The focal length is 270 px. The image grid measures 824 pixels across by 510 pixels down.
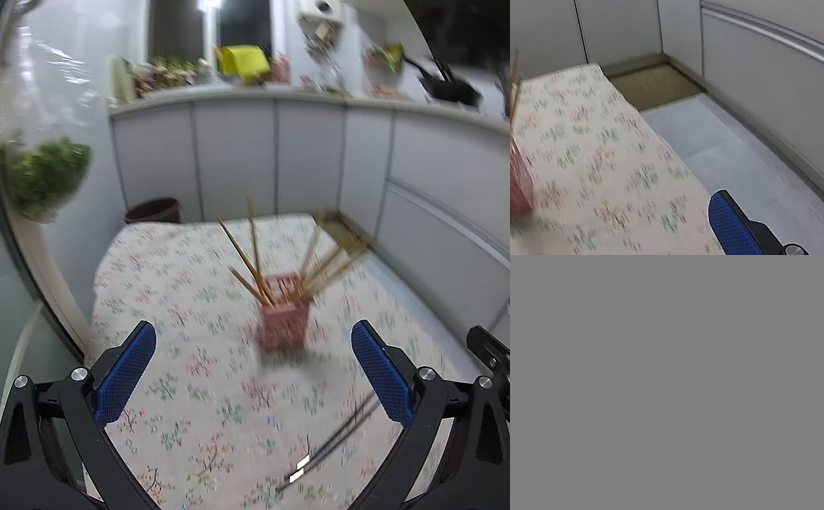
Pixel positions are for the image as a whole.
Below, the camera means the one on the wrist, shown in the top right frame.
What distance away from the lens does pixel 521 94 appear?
0.612m

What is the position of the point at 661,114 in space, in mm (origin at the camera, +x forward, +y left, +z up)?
(1092, 20, 55)

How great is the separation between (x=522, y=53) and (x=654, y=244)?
109.9cm

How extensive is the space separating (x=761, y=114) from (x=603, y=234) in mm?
694

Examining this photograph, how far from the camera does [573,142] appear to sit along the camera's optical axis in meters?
0.465

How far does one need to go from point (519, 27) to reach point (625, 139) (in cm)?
89.9

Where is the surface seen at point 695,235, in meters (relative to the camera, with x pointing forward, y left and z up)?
(0.310, -0.039, -0.128)

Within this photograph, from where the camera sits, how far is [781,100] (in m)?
0.756

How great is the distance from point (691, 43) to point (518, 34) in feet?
2.481

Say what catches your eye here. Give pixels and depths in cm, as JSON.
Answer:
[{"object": "floral tablecloth", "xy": [642, 182], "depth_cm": 38.6}]

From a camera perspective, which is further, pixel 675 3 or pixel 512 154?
pixel 675 3

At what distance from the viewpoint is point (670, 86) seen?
50.21 inches

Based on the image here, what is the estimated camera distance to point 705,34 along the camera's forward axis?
99.8 centimetres

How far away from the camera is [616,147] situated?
0.451 meters

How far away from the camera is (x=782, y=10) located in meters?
0.623

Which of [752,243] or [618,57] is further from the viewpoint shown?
[618,57]

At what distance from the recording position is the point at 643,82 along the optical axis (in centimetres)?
131.2
